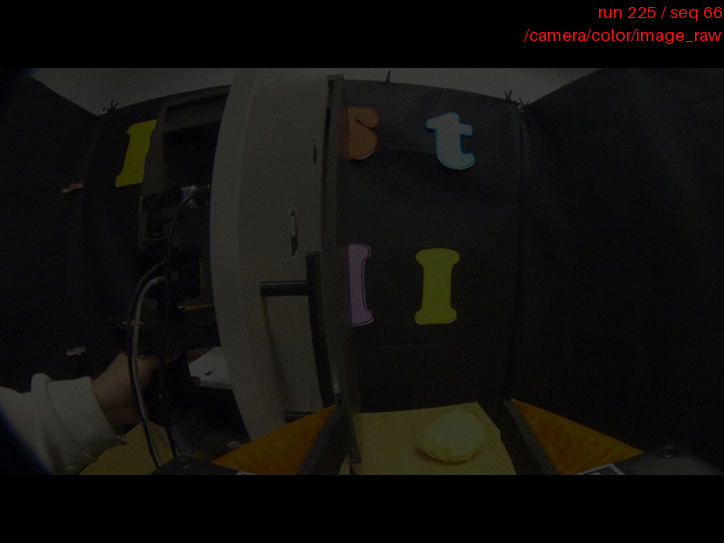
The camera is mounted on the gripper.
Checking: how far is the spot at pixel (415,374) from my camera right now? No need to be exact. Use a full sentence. The camera sees the spot at pixel (415,374) at a depth of 98 centimeters.
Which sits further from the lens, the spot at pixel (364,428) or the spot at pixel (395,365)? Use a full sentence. Of the spot at pixel (395,365) and the spot at pixel (364,428), the more remote from the camera is the spot at pixel (395,365).
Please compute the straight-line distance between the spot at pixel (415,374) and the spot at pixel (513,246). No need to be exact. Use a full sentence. The actual distance between the spot at pixel (415,374) and the spot at pixel (513,246) is close to 61 centimeters.
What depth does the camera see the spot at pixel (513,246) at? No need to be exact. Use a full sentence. The camera's distance to the spot at pixel (513,246) comes out to 96 centimeters.
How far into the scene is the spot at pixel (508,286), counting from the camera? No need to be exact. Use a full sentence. From where the picture was taken, the spot at pixel (508,286) is about 96 centimeters away.
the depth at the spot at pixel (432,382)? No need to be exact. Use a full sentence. From the viewpoint of this photo, the spot at pixel (432,382) is 99 centimeters away.
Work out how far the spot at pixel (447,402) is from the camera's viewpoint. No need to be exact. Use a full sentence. The image puts the spot at pixel (447,402) at a depth of 99 centimeters.
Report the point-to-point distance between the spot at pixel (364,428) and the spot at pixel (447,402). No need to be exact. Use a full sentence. The distance of the spot at pixel (364,428) from the spot at pixel (447,402) is about 38 centimeters.
